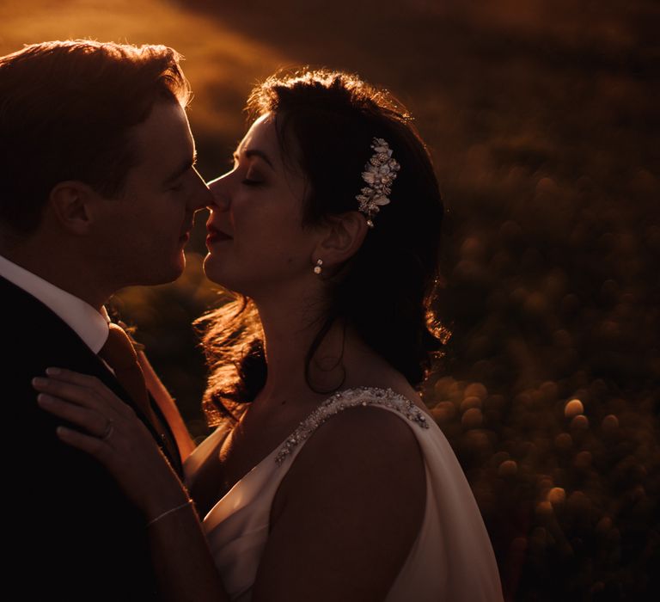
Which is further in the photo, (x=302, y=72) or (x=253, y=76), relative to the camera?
(x=253, y=76)

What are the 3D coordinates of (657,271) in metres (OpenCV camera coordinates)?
(2.26, -0.20, 6.08)

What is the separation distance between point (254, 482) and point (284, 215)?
0.92 metres

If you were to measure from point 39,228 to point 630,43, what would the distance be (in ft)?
22.7

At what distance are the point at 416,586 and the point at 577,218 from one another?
4354mm

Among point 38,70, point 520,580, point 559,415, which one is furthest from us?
point 559,415

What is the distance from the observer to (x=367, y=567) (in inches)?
96.7

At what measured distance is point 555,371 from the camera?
5.48 m

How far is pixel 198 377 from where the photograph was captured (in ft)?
16.6

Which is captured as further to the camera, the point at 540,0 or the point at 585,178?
the point at 540,0

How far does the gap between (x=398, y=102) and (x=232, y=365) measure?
1269 mm

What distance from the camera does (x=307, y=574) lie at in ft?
7.89

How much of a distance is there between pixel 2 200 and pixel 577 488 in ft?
11.0

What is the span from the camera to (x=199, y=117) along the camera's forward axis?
673cm

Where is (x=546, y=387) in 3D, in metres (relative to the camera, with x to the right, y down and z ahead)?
(1.28, 0.51, 5.21)

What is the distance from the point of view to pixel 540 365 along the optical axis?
5.52 m

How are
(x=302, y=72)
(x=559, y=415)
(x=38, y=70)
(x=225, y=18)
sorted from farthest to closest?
(x=225, y=18) > (x=559, y=415) > (x=302, y=72) > (x=38, y=70)

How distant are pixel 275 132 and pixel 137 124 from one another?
54 centimetres

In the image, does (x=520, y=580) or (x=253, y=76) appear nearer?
(x=520, y=580)

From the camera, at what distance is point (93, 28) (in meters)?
6.10

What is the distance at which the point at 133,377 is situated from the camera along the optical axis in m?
3.01

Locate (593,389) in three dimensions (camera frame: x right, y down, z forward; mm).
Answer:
(1584, 530, 5297)

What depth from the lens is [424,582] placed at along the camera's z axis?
2.65 m
